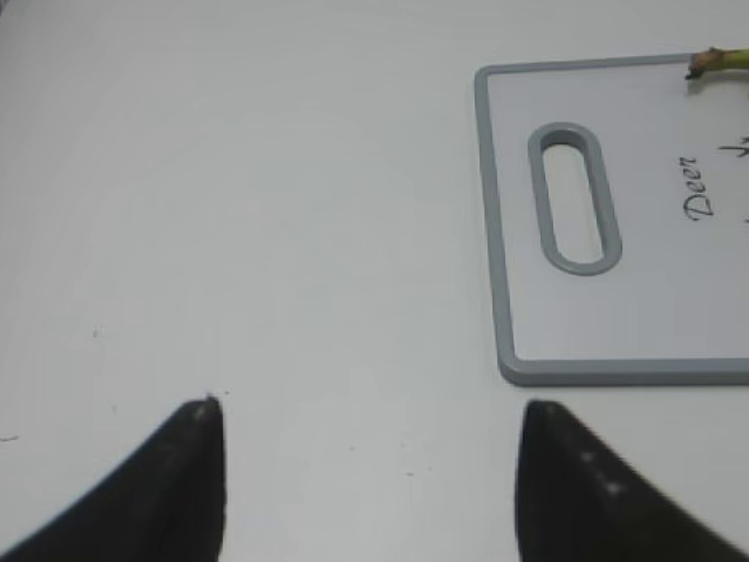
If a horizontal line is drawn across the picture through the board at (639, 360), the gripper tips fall below it.
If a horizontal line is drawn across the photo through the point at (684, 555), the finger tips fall above it.
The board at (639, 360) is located 28.4 cm from the end effector's fingertips.
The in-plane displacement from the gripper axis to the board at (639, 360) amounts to 13.0 cm right and 10.7 cm down.
